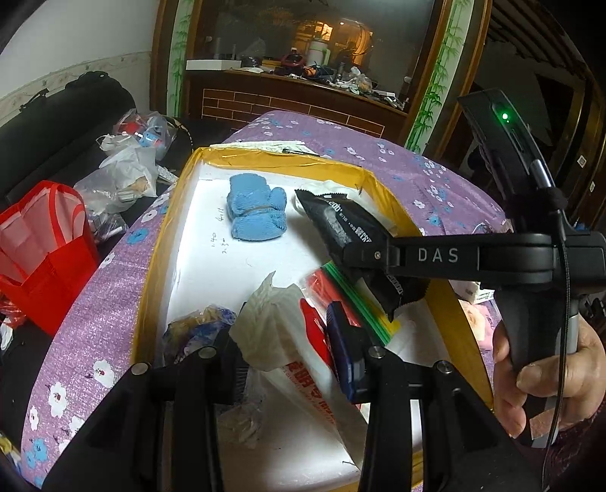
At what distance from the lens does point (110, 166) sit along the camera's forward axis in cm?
57.8

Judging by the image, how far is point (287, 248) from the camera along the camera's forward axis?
214 mm

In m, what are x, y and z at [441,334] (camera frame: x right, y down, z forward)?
(0.136, 0.079, 0.170)

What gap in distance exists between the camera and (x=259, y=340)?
0.091 metres

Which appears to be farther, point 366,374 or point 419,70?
point 419,70

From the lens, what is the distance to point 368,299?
166 mm

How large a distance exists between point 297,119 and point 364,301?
554 mm

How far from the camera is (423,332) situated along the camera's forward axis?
0.176 metres

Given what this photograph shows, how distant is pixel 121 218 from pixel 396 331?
757mm

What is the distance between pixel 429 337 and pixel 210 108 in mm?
1384

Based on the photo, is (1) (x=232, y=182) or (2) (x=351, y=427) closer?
(2) (x=351, y=427)

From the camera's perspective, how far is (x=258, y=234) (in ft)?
0.660

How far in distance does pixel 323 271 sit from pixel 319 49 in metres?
1.367

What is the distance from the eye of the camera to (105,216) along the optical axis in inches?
20.76

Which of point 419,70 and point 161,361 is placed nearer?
point 161,361

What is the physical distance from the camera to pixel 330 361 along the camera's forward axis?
8.4cm

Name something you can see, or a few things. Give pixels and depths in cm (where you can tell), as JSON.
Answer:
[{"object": "striped zip bag", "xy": [352, 299], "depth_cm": 16.4}, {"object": "crinkled blue-and-tan packet", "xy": [194, 329], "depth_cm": 11.9}, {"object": "yellow-rimmed tray", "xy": [159, 242], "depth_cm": 13.5}, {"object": "red bag", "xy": [42, 242]}]

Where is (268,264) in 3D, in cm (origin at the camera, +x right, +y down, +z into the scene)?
(-1.9, 1.4, 19.6)
